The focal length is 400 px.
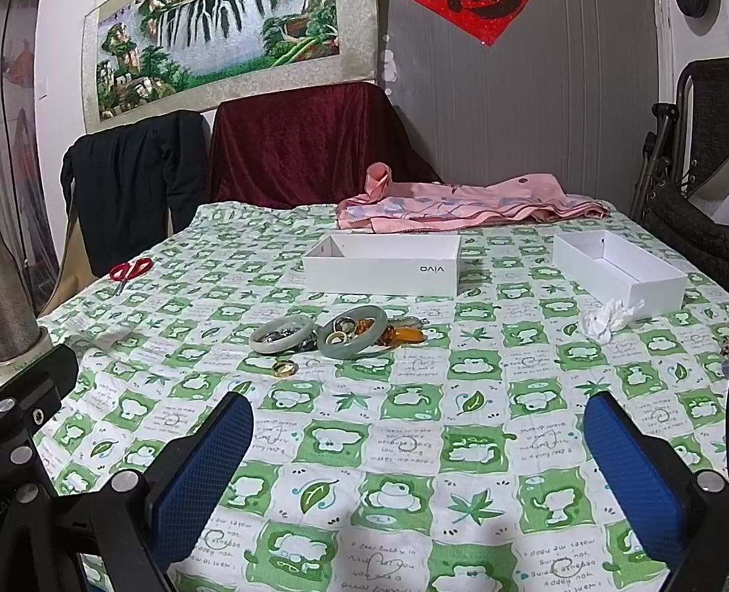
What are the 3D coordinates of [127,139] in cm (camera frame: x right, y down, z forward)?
(-75.0, -46.8, 102.6)

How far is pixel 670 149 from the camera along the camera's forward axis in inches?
28.56

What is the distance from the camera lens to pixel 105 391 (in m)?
0.322

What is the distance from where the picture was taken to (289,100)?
85.5 cm

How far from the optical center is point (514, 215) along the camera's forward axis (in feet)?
2.264

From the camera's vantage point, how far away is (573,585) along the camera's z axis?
0.139m

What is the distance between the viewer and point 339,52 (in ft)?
3.049

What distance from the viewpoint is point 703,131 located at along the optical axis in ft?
2.001

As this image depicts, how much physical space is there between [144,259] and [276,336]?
0.468 m

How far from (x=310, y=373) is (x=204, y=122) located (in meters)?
1.063

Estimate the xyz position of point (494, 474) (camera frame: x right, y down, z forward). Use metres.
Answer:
(0.076, 0.110, 0.219)

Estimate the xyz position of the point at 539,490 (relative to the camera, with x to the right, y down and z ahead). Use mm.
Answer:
(98, 115, 200)

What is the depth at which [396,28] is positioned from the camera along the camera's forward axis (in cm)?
90.4

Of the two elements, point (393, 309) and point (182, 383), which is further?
point (393, 309)

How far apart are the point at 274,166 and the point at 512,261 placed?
0.635 metres

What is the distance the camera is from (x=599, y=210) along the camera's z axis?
0.695m

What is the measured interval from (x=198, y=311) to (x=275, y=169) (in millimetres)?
550

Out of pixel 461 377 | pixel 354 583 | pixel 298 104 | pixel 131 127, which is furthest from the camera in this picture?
pixel 131 127

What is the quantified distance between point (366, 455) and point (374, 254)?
0.339 metres

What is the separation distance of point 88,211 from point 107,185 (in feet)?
0.345

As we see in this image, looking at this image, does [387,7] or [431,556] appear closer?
[431,556]

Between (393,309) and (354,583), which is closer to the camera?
(354,583)

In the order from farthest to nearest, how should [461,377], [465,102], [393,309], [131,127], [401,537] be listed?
[131,127], [465,102], [393,309], [461,377], [401,537]
